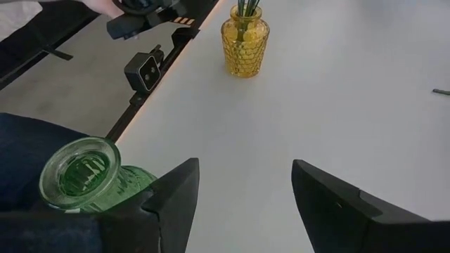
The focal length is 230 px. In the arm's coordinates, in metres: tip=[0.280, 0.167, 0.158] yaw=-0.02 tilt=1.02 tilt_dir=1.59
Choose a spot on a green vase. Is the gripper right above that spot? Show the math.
Green vase: at (85, 172)
Spot straight below the gripper: (246, 240)
Gap right in the image ~ -0.109 m
Gap up in the image ~ 0.018 m
Image right, in the arm's axes = (cos(yaw), sin(yaw)) = (cos(-0.02), sin(-0.02)) = (1.000, -0.020)
Image up, in the arm's axes = (-sin(yaw), cos(yaw)) = (0.020, 1.000)
Move = gap right * image right + gap up * image up = -0.109 * (1.000, -0.020) + 0.018 * (0.020, 1.000) = (-0.109, 0.020) m
New position = tip + move = (0.280, 0.167) + (-0.109, 0.020) = (0.171, 0.187) m
Distance to move = sqrt((-0.109)**2 + 0.020**2) = 0.111 m
Lined up (within 0.02 m)? 0.111 >= 0.02, so no
